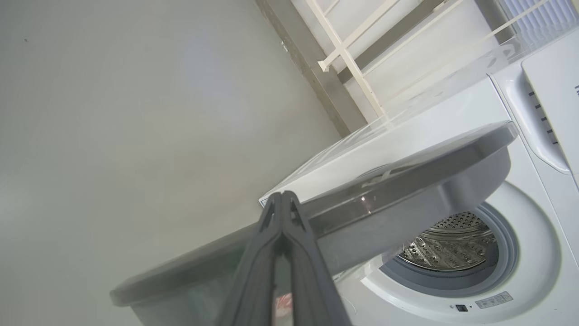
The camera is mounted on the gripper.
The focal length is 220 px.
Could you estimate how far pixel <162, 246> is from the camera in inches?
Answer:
21.6 in.
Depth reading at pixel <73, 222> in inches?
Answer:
Roughly 18.2 in.
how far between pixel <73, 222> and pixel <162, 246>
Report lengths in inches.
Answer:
The distance is about 7.6 in.
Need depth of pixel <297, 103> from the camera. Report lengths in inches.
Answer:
It's about 39.6 in away.
